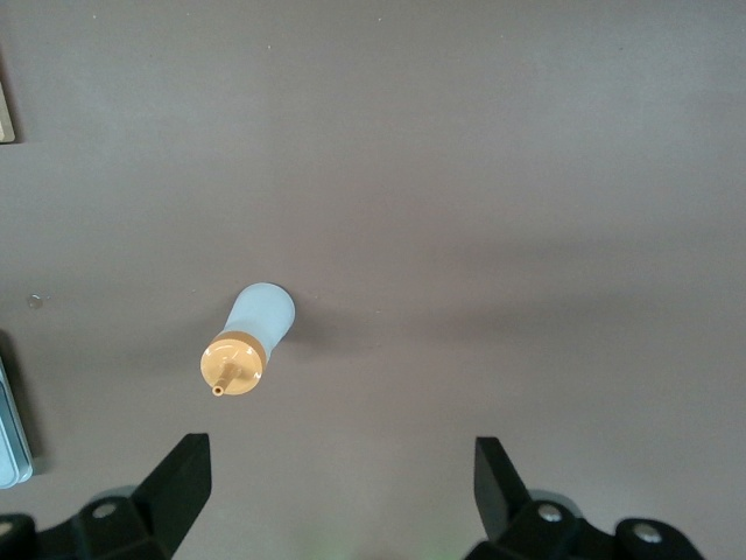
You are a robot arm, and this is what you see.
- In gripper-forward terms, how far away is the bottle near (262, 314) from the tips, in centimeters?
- 29.6 centimeters
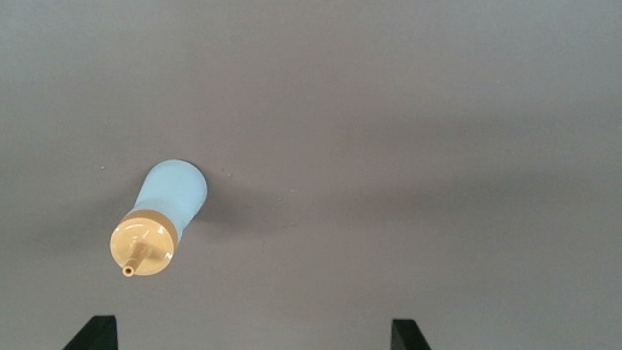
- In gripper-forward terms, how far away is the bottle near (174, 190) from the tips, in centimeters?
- 30.0 centimeters
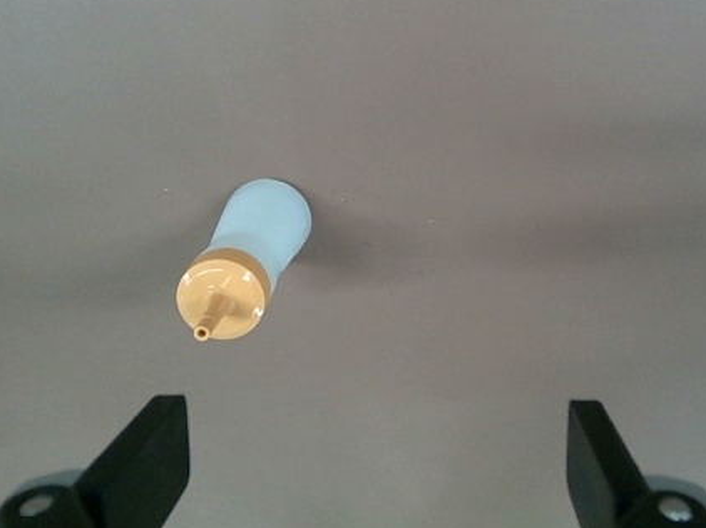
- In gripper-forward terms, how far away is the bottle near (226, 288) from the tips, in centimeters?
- 21.7 centimeters
